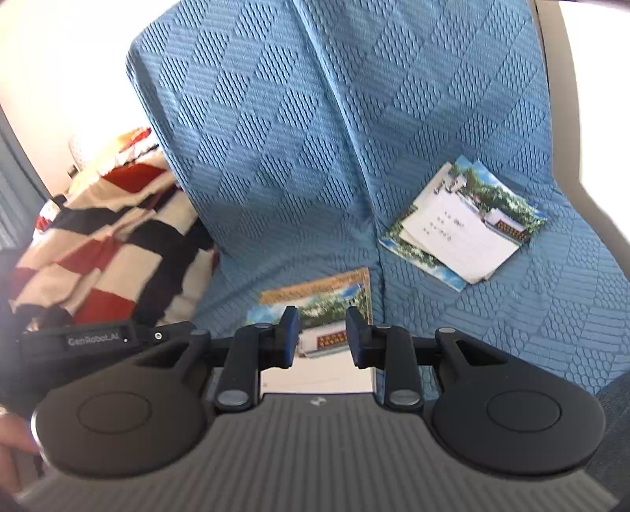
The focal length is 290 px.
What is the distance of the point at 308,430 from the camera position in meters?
0.048

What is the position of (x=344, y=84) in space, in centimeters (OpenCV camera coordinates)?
(3.5, -22.7, 36.2)

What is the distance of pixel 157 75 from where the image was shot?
394 mm

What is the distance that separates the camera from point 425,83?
14.07 inches

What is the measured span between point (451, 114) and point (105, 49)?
2022 mm

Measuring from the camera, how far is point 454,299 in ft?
1.110

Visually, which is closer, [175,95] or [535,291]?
[535,291]

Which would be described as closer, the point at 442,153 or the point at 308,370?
the point at 308,370

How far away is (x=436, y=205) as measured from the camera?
429mm

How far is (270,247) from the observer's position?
0.554 meters

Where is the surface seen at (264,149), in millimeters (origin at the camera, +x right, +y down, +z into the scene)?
(-93, -164, 464)

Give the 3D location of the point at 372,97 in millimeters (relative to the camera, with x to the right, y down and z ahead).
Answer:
(75, -214, 372)

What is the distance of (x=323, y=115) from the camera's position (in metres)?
0.413

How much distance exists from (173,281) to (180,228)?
12.0 centimetres

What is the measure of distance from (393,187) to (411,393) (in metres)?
0.421

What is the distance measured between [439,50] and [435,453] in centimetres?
44.8

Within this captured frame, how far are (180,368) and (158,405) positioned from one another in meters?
0.016

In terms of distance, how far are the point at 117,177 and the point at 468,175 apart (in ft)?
2.589

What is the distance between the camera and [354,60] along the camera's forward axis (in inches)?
13.53

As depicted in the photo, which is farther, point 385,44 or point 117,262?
point 117,262

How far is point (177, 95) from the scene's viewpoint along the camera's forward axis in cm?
41.9
